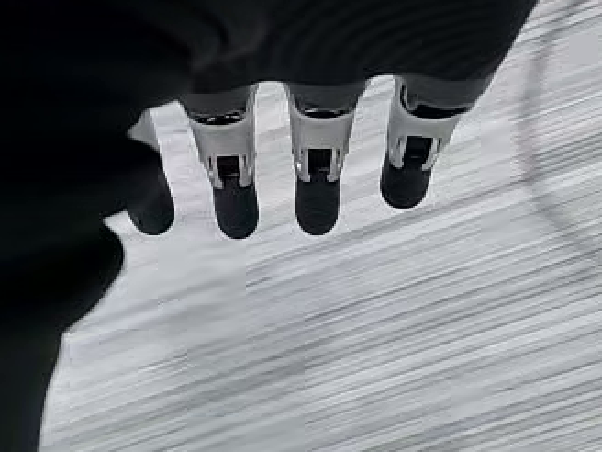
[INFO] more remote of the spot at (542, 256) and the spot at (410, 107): the spot at (542, 256)
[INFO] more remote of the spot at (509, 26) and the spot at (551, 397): the spot at (551, 397)
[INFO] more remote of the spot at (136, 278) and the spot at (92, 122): the spot at (136, 278)
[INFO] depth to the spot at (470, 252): 61.6 centimetres
